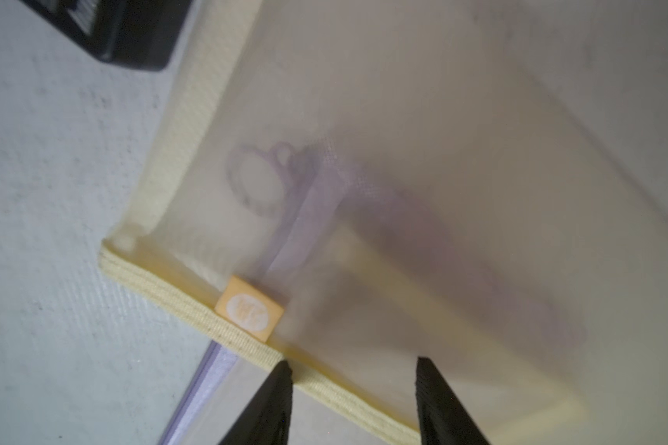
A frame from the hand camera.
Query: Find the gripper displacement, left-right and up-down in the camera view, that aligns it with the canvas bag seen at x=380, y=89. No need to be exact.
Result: right: 1 cm / up: 9 cm
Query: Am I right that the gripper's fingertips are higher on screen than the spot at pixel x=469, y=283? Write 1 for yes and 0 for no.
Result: 0
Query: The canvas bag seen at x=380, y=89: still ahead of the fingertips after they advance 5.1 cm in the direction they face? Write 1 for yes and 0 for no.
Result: 0
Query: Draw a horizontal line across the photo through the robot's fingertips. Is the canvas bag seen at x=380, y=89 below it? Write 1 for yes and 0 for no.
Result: 0
